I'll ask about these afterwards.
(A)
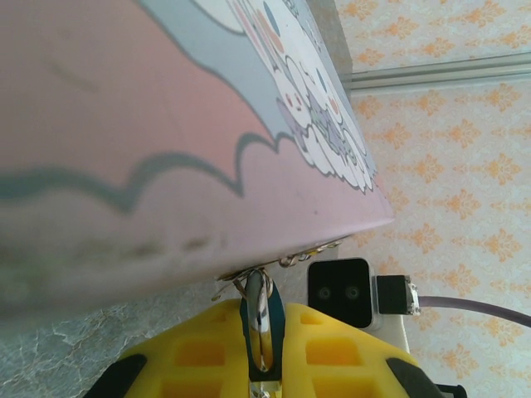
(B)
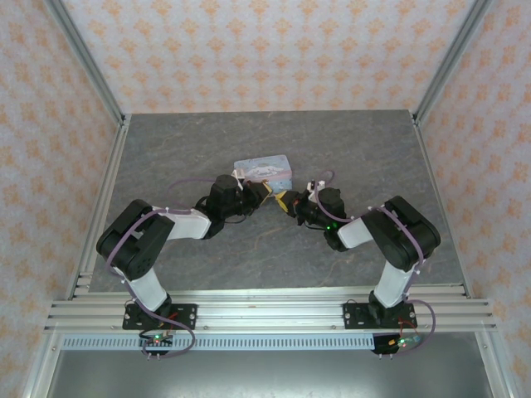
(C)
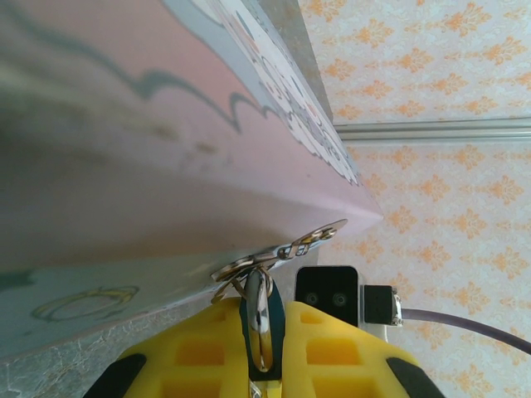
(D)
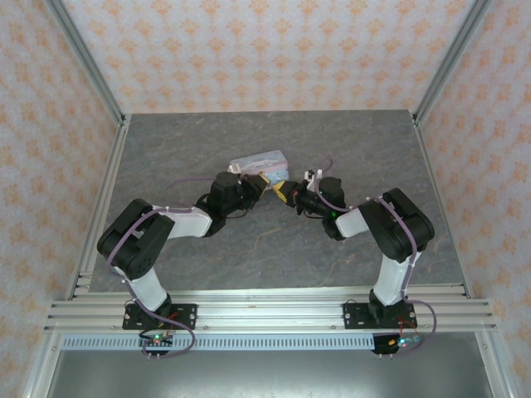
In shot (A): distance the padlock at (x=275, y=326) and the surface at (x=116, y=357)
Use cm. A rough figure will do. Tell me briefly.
12 cm or so.
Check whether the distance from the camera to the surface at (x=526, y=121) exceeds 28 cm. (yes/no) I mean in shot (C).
Yes
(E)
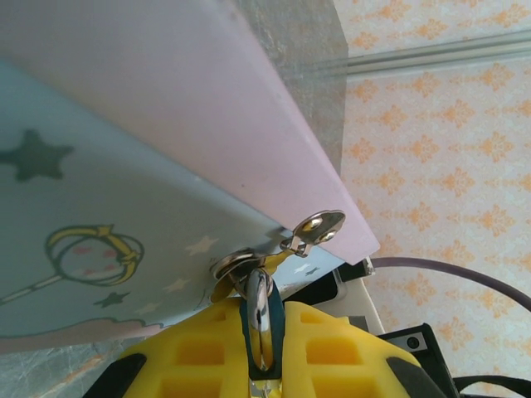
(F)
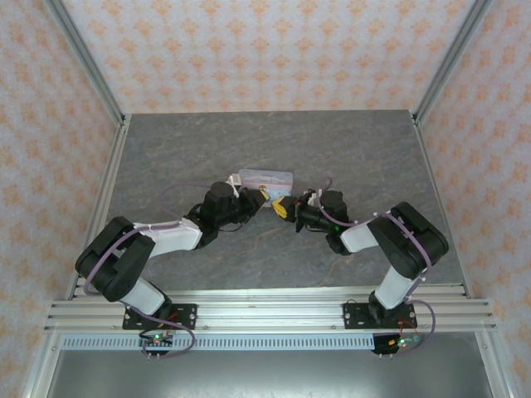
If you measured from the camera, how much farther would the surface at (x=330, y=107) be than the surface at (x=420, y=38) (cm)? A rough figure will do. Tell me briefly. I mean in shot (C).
The surface at (x=330, y=107) sits 22 cm further back.
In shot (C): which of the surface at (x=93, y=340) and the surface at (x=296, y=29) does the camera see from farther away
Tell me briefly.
The surface at (x=296, y=29).
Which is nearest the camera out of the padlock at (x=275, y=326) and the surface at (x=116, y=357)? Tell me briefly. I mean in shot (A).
The padlock at (x=275, y=326) is in front.
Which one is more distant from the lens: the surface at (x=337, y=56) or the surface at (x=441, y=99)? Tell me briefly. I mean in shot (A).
Looks like the surface at (x=441, y=99).
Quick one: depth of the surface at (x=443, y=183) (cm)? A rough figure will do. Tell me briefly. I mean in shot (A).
I'd estimate 64 cm.
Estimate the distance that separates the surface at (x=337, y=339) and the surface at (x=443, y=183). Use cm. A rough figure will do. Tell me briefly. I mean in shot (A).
67 cm or so.
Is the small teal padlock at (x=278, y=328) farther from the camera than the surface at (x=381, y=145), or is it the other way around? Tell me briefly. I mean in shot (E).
It's the surface at (x=381, y=145).
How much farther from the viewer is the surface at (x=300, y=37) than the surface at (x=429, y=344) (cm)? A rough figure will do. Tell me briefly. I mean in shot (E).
26 cm farther.
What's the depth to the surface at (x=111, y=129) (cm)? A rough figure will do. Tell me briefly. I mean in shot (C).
I'd say 4 cm.
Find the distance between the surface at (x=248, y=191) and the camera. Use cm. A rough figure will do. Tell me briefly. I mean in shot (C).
It's roughly 6 cm from the lens.
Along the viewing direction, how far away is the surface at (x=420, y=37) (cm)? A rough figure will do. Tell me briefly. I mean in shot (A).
About 60 cm.
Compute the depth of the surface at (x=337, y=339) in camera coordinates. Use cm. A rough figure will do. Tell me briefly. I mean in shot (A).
It's 7 cm away.
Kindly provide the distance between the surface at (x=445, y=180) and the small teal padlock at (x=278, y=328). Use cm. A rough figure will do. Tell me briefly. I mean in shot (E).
About 68 cm apart.
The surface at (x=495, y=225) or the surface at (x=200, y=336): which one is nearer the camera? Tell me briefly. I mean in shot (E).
Should be the surface at (x=200, y=336).
